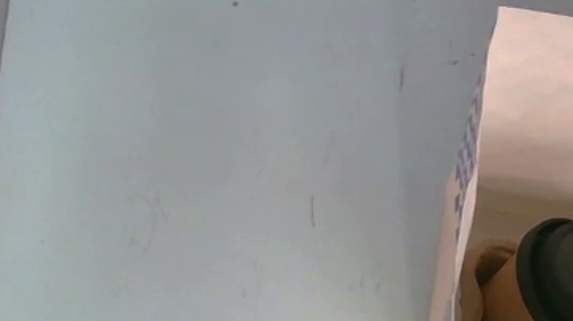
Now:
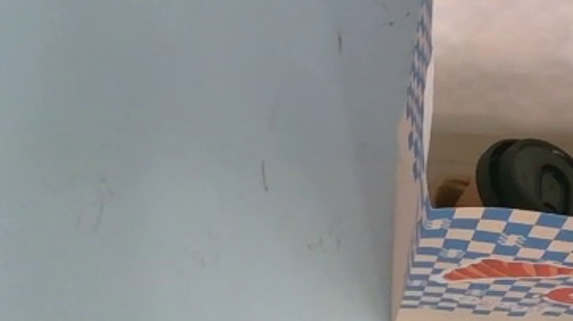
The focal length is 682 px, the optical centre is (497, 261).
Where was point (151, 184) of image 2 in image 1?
[203, 209]
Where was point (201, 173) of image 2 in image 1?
[252, 202]
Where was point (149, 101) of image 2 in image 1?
[210, 126]
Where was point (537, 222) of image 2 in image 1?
out of view
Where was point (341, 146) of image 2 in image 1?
[391, 186]
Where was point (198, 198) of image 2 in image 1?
[247, 227]
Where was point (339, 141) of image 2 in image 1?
[390, 181]
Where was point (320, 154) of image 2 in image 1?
[370, 192]
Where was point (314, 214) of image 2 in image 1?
[357, 253]
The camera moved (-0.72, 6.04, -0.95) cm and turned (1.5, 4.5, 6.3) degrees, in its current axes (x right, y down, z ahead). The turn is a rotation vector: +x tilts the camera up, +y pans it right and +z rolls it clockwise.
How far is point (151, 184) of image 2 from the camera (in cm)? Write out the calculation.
Same point in image 1: (203, 209)
Lens distortion: small
Corrected for the turn = (203, 209) rotated by (-1.5, -4.5, -6.3) degrees = (134, 262)
Shift in y = 262 - 184 = 78 px
Pixels from centre = 262 - 261 = 1 px
Depth = (focal length × move down - pixels from centre × move ahead) / shift = (682 × 6.04 - 1 × (-0.95)) / 78 = (4119.28 - (-0.95)) / 78 = 4120.23 / 78 = 52.8 cm
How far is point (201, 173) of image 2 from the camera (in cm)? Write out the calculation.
Same point in image 1: (252, 202)
Lens distortion: small
Corrected for the turn = (252, 202) rotated by (-1.5, -4.5, -6.3) degrees = (186, 249)
Shift in y = 249 - 173 = 76 px
Pixels from centre = 249 - 261 = -12 px
Depth = (focal length × move down - pixels from centre × move ahead) / shift = (682 × 6.04 - (-12) × (-0.95)) / 76 = (4119.28 - 11.4) / 76 = 4107.88 / 76 = 54.1 cm
